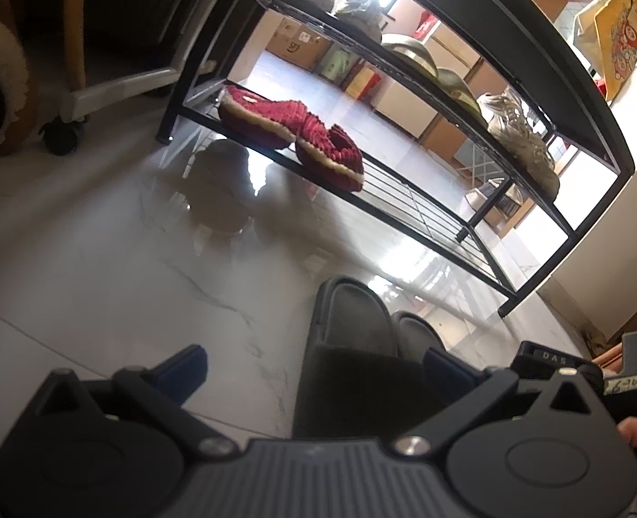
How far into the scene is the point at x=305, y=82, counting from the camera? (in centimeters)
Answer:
181.4 cm.
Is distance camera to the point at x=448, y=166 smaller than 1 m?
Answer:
No.
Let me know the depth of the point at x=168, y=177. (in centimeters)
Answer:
36.6 cm.
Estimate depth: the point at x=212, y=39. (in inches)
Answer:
13.3 in.
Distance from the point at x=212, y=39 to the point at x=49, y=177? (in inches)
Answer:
10.0 in.
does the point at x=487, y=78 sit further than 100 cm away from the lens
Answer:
Yes.
